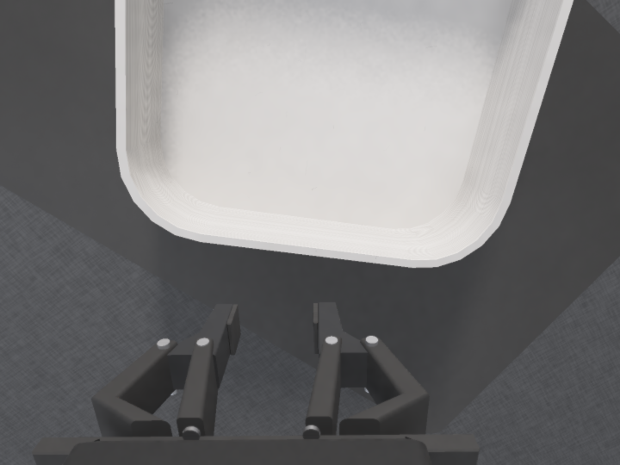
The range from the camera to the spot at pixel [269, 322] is 37.3 centimetres.
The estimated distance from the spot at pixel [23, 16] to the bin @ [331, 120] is 22.9 centimetres.
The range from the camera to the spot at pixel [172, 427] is 40.9 centimetres.
